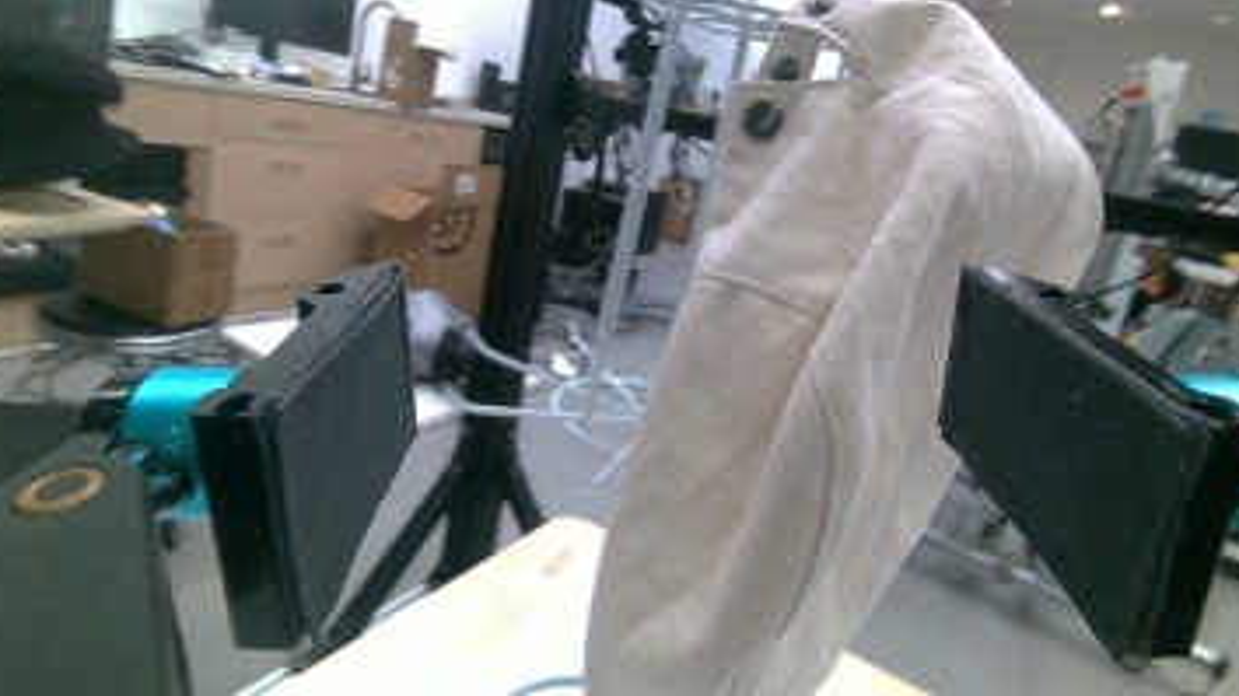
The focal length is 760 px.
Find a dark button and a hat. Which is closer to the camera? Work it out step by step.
Dark button: at (761, 117), depth ≈ 24.8 cm
Hat: at (36, 89), depth ≈ 123.1 cm
Comparison: 24.8 < 123.1
Closer to the camera: dark button
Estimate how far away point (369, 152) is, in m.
3.03
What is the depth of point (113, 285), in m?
1.45
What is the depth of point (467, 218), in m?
3.02
